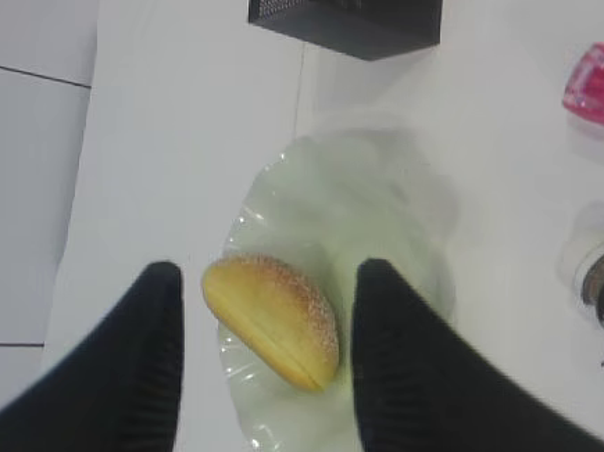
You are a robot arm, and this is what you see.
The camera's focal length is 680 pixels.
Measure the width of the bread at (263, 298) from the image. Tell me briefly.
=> The true width of the bread at (263, 298) is 0.061 m.
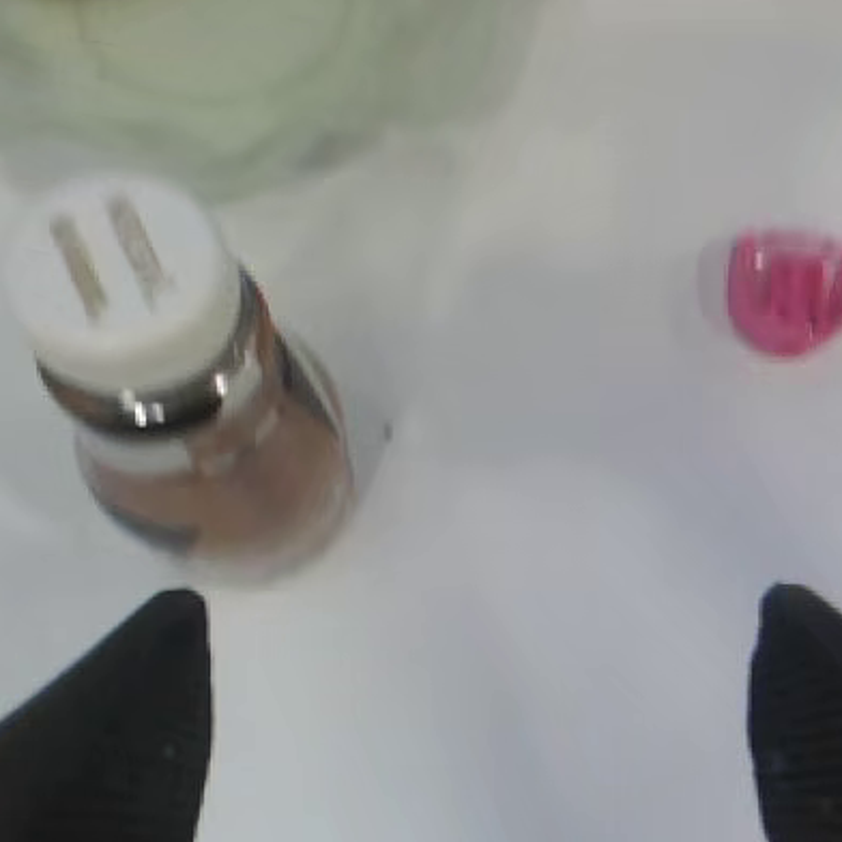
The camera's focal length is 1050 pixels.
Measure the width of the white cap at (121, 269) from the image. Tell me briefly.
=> The true width of the white cap at (121, 269) is 0.031 m.
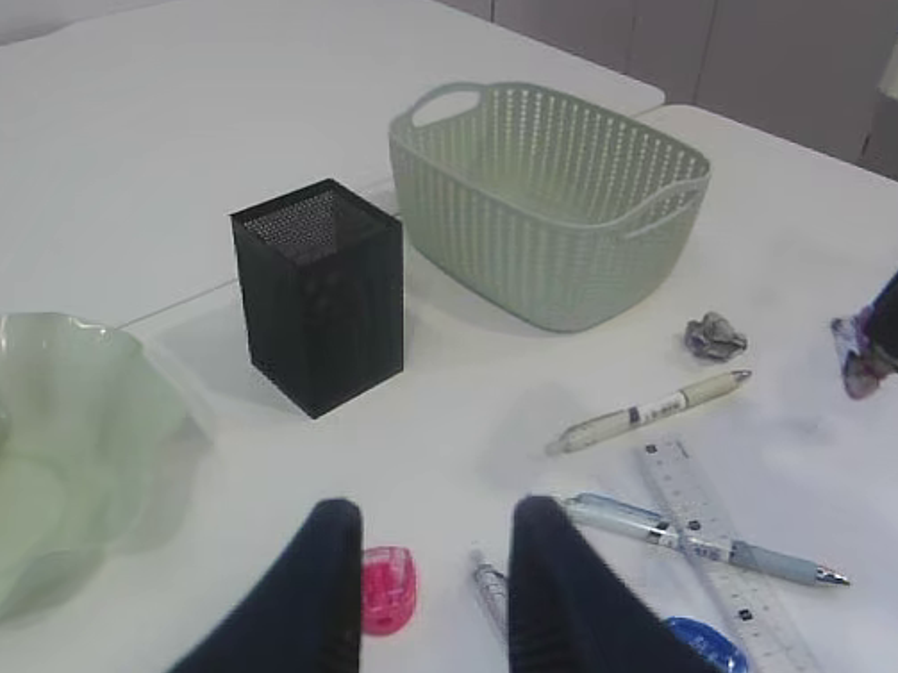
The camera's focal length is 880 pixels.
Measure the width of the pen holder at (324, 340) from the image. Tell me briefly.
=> The true width of the pen holder at (324, 340) is 0.095 m.
